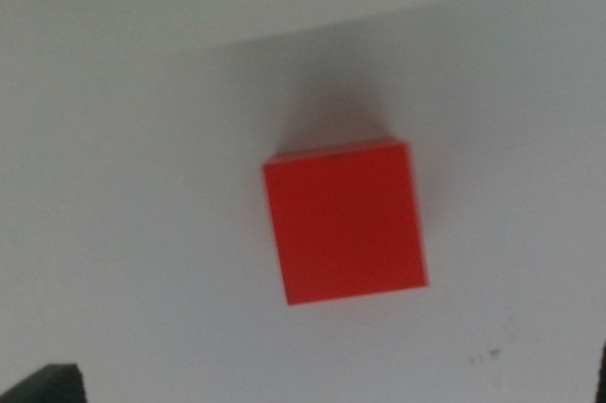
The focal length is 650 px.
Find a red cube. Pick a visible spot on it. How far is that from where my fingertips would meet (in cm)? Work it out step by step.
Where the fingertips would meet: pixel (340, 400), depth ≈ 11.9 cm
Red cube: pixel (343, 207), depth ≈ 21.0 cm
Forward = object depth - fingertip depth = 21.0 - 11.9 = 9.1 cm
Right of the fingertips ≈ 0.4 cm
Down from the fingertips ≈ -4.1 cm
Straight-line distance = √(forward² + right² + down²) = √(9.1² + 0.4² + (-4.1)²) = 10.0 cm
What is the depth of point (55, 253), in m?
0.270
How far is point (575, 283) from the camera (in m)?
0.264
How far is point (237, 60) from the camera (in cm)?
25.3
